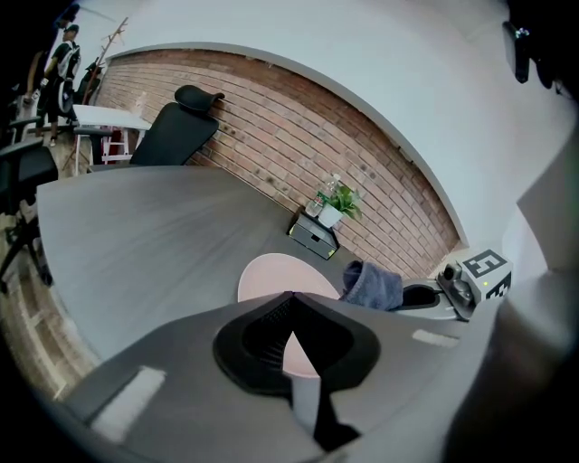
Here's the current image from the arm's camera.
* **the surface at 349,154–the surface at 294,200 distance:** 16.0 inches.
* **the surface at 178,136–the surface at 412,236 distance:** 63.2 inches.
* **the surface at 222,116–the surface at 292,143 distance:** 18.8 inches.
* **depth at the surface at 178,136:** 21.2 inches.
* **proximity winner the surface at 412,236 vs the surface at 349,154:** The surface at 349,154.
* **farther-by the surface at 222,116 vs the surface at 226,261:** 14.9 inches.
